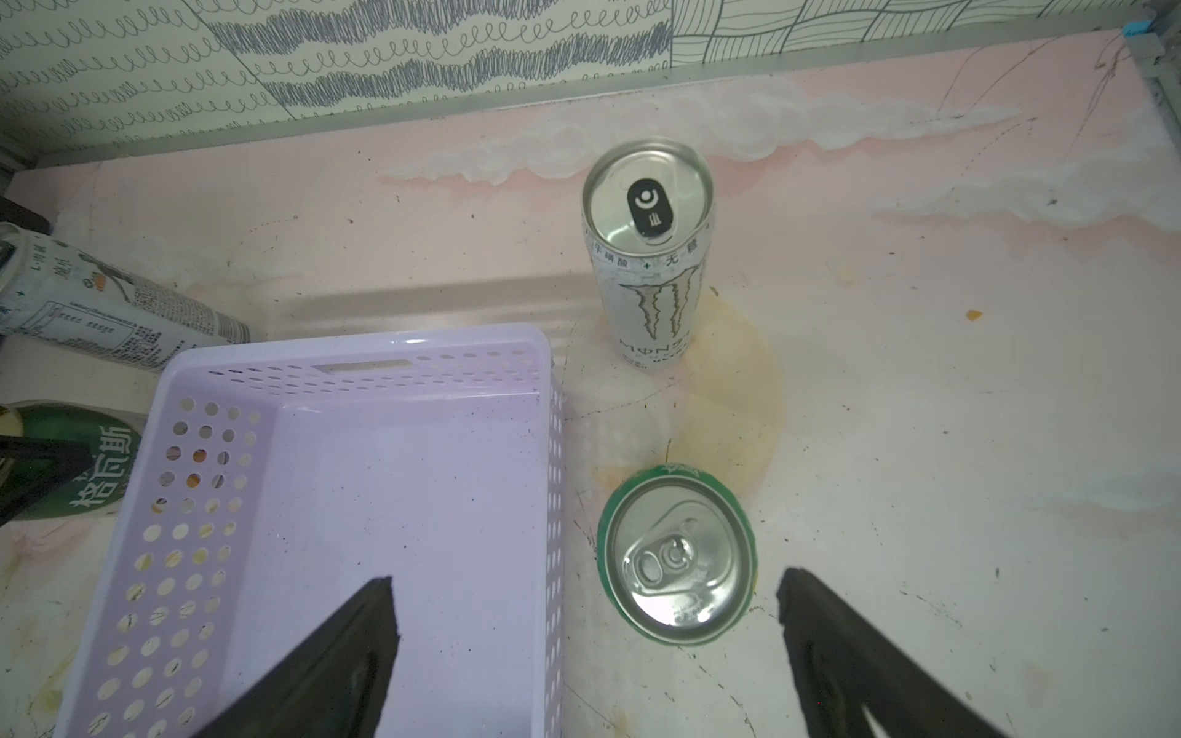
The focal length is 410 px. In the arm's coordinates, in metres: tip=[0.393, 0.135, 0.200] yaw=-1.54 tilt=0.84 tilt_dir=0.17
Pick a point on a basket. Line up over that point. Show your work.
Basket: pixel (346, 459)
Spot straight below the gripper: (614, 571)
Error right in the picture ≈ -0.212 m
Error up in the picture ≈ 0.060 m
Picture right, in the arm's axes = (cos(yaw), sin(yaw)) = (cos(-1.54), sin(-1.54)) = (0.031, -1.000)
Picture up, in the arm's axes = (-sin(yaw), cos(yaw)) = (1.000, 0.031)
Move = error right * picture right + error up * picture up = -0.212 * (0.031, -1.000) + 0.060 * (1.000, 0.031) = (0.053, 0.214) m
Goal = tip + move = (0.393, 0.135) + (0.053, 0.214) = (0.446, 0.349) m
Distance to move = sqrt(0.053^2 + 0.214^2) = 0.220 m
Lined up to begin with (within 0.02 m)? 0.220 >= 0.02, so no
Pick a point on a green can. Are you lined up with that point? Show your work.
Green can: pixel (678, 562)
Spot straight below the gripper: (614, 571)
Error right in the picture ≈ 0.025 m
Error up in the picture ≈ 0.003 m
Picture right, in the arm's axes = (cos(yaw), sin(yaw)) = (cos(-1.54), sin(-1.54)) = (0.031, -1.000)
Picture up, in the arm's axes = (-sin(yaw), cos(yaw)) = (1.000, 0.031)
Move = error right * picture right + error up * picture up = 0.025 * (0.031, -1.000) + 0.003 * (1.000, 0.031) = (0.004, -0.025) m
Goal = tip + move = (0.393, 0.135) + (0.004, -0.025) = (0.397, 0.110) m
Distance to move = sqrt(0.004^2 + (-0.025)^2) = 0.025 m
Lined up (within 0.02 m)? 0.025 >= 0.02, so no
